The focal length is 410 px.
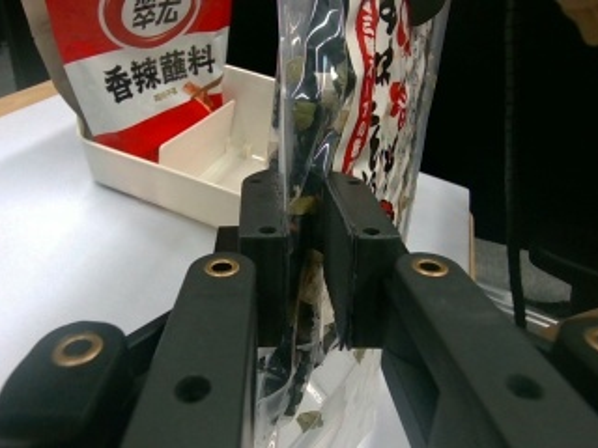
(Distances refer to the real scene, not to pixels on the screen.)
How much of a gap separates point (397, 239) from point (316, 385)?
5.9 centimetres

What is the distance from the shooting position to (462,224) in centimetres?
42.4

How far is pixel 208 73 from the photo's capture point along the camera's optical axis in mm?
381

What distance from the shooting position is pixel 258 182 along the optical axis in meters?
0.109

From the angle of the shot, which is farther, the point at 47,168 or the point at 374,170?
the point at 47,168

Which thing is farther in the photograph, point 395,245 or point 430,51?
point 430,51

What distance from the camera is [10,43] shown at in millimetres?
1179

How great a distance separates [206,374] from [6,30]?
5.040 feet

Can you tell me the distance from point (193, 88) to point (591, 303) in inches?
17.61

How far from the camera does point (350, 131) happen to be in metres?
0.116

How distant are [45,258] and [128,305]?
76 mm

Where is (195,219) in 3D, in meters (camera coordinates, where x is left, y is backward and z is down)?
(0.088, -0.335, -0.004)

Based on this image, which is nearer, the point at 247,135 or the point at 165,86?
the point at 165,86

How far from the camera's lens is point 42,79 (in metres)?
1.275

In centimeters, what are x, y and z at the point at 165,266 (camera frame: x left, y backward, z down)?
(9.8, -29.2, 3.1)

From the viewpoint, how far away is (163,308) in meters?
0.263

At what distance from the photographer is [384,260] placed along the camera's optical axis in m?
0.081

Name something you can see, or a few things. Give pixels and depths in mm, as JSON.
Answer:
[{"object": "bag", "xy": [318, 103], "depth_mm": 104}]
